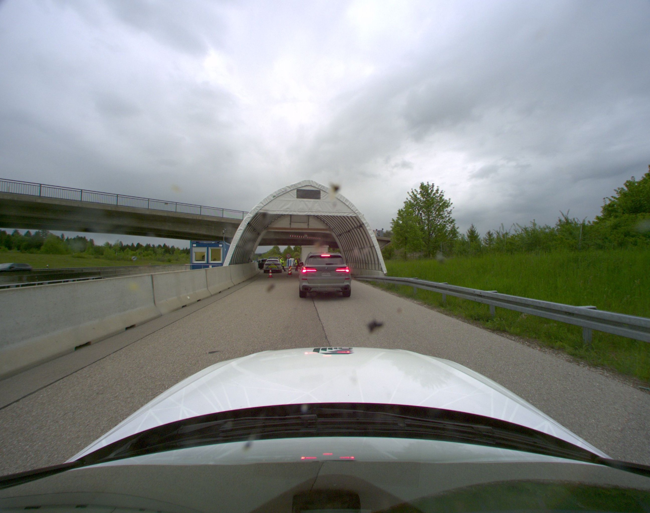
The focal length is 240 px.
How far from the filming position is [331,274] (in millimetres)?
8679

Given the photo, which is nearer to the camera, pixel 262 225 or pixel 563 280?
pixel 563 280

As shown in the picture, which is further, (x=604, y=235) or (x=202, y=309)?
(x=604, y=235)

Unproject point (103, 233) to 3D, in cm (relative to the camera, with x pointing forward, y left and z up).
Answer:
(3264, 3039, 289)

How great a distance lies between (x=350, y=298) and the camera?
8.99 m

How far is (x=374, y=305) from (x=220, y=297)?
19.9 feet

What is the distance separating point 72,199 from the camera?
73.5 ft

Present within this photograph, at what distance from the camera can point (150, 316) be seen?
6173mm

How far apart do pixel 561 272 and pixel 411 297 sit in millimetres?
4440

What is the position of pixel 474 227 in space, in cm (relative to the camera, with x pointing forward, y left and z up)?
(5677, -3384, 645)

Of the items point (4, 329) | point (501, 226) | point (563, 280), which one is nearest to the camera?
point (4, 329)

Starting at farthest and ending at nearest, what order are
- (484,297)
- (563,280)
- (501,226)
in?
(501,226), (563,280), (484,297)

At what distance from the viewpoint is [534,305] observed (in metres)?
4.60

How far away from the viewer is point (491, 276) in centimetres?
884

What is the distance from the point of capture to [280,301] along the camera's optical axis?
8494 millimetres

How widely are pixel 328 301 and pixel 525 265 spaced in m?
6.72

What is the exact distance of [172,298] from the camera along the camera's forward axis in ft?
24.7

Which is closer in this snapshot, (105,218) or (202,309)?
(202,309)

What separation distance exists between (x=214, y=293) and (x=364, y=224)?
10486mm

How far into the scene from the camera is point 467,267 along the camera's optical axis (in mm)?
10965

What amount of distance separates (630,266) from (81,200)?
3541 cm

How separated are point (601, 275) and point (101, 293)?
11791mm

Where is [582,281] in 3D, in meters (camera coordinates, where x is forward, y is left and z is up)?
(6.47, -6.72, -0.71)
